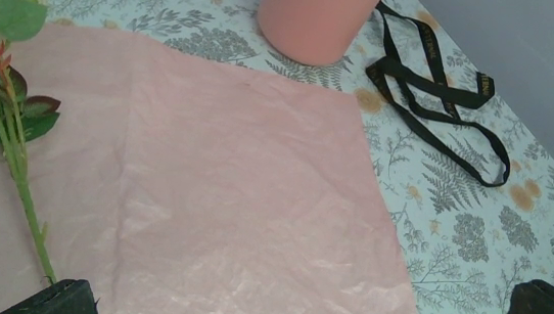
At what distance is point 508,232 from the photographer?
1.755 ft

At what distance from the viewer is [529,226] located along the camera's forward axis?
0.56 m

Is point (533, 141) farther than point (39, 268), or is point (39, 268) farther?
point (533, 141)

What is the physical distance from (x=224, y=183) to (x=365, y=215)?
0.494 feet

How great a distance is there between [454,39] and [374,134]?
0.40 m

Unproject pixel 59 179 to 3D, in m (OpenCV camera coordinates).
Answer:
(-0.165, 0.017, 0.344)

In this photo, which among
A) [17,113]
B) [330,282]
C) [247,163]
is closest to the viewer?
[17,113]

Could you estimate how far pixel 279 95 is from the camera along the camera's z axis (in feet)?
1.62

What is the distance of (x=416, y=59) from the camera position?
0.66 m

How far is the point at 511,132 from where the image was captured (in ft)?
2.18

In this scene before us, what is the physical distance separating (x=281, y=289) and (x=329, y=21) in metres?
0.29

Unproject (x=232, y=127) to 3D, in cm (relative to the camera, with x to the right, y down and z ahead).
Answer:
(-4.4, -3.0, 44.3)

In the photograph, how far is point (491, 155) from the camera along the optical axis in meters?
0.61

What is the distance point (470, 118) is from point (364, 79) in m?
0.19

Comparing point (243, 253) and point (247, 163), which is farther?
point (247, 163)

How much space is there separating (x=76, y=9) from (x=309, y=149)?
274mm

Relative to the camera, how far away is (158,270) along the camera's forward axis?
33.9cm

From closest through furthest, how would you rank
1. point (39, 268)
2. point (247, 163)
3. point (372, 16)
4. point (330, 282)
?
point (39, 268) → point (330, 282) → point (247, 163) → point (372, 16)

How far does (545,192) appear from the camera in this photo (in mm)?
615

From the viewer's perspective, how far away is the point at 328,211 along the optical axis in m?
0.44

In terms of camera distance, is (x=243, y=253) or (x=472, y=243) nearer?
(x=243, y=253)

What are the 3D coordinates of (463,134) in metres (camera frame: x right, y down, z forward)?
(0.262, -0.032, 0.608)

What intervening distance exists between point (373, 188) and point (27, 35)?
35.4 centimetres
